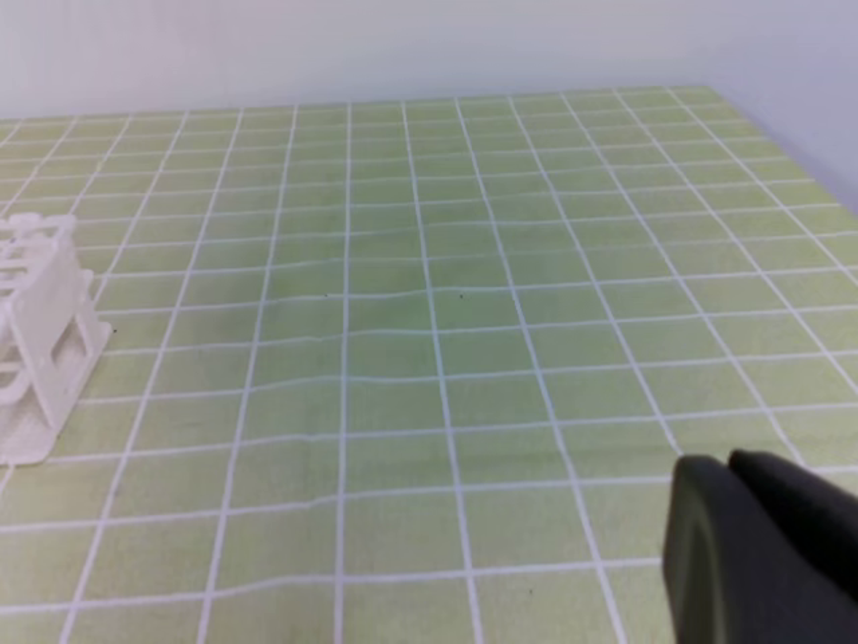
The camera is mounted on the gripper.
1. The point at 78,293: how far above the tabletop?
It's 1.7 inches up.
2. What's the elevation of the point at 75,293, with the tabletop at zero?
It's 1.8 inches up.
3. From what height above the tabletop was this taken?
The camera is at 9.3 inches.
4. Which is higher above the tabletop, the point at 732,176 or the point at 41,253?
The point at 41,253 is higher.
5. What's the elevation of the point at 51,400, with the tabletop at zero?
It's 0.8 inches up.
